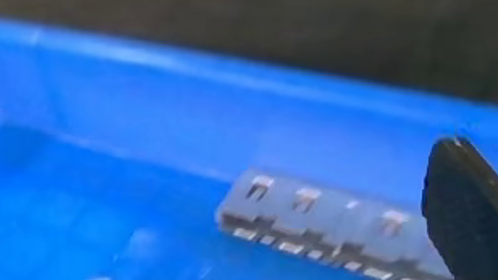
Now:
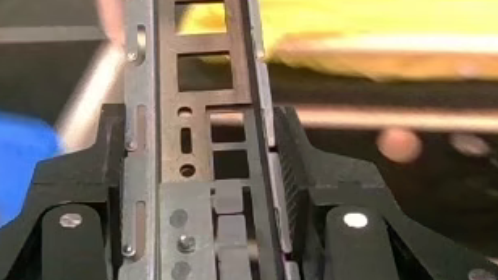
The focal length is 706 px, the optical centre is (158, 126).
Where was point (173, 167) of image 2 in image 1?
out of view
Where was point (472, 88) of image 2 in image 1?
out of view
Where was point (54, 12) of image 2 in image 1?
out of view
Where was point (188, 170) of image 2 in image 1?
out of view
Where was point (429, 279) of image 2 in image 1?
on the gripper
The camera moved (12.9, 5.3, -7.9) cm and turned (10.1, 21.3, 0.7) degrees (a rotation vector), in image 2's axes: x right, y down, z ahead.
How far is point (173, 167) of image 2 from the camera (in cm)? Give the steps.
Match in image 1: out of view, so can't triangulate
Depth: about 15.7 cm
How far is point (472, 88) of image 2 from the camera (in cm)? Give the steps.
Match in image 1: out of view, so can't triangulate
Depth: about 96.5 cm
